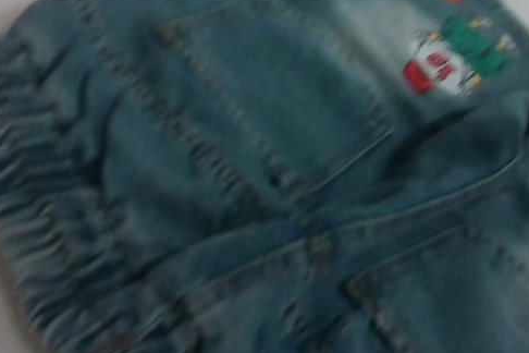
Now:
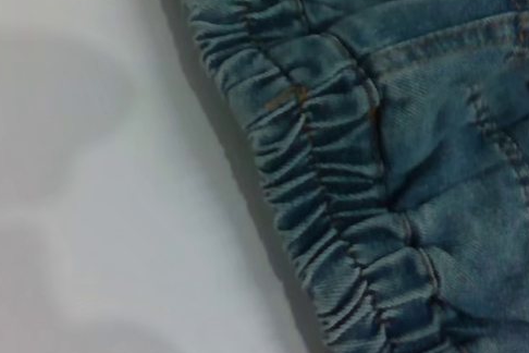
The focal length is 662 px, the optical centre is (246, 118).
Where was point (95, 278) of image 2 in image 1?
out of view
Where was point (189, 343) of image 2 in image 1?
out of view
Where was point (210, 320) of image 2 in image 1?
out of view
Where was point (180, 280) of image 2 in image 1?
out of view
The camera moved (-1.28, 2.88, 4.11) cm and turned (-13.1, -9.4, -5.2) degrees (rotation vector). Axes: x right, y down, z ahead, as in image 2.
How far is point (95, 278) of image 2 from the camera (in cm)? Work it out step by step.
In image 1: out of view, so can't triangulate
Depth by eye ≈ 23.5 cm
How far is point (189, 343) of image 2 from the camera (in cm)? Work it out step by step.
In image 1: out of view, so can't triangulate
Depth by eye ≈ 23.9 cm
